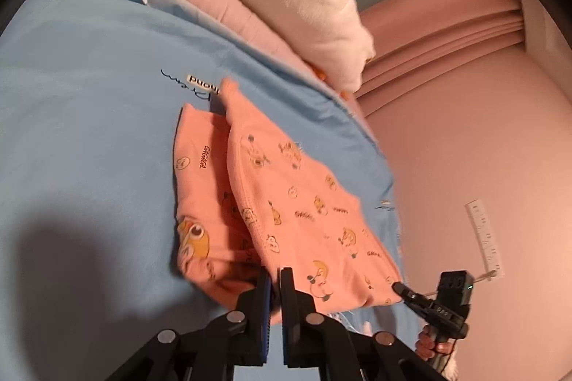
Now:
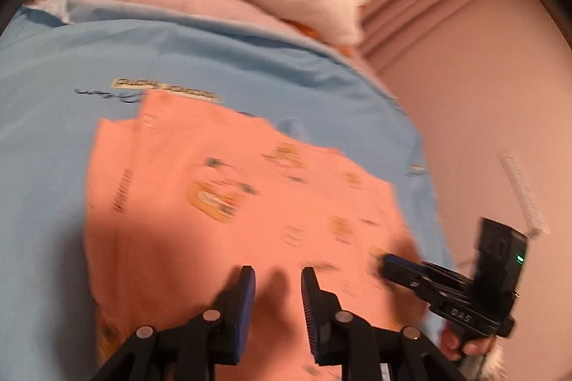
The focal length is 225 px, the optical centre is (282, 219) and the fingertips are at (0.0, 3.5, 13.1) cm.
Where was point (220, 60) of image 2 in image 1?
[257, 84]
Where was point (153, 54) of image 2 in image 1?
[213, 64]
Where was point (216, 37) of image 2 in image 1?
[259, 66]
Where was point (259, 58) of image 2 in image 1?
[285, 92]
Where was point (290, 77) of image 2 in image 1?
[302, 112]
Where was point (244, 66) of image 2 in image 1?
[272, 94]
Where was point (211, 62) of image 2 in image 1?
[250, 85]
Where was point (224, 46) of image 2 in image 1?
[263, 75]
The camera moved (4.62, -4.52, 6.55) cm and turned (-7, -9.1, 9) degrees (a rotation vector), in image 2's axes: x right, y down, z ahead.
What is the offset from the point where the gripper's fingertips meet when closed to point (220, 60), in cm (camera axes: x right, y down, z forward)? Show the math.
Match in image 1: (257, 84)
Lens distortion: too large to triangulate
Depth by eye: about 20.3 cm
Right of the camera: about -7.1 cm
Down from the camera: about -18.3 cm
From the fingertips = (right, down, depth) - fingertips = (-7.1, -18.3, 20.3) - (0.0, 3.5, 13.1) = (-7.1, -21.8, 7.2) cm
Is that point where the fingertips would close? no
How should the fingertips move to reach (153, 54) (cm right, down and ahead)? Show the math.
Match in image 1: (213, 64)
Lens distortion: too large to triangulate
Depth by eye: about 15.2 cm
Right of the camera: about -13.0 cm
Down from the camera: about -16.7 cm
From the fingertips = (right, down, depth) - fingertips = (-13.0, -16.7, 15.2) - (0.0, 3.5, 13.1) = (-13.0, -20.2, 2.1) cm
Is that point where the fingertips would close? no
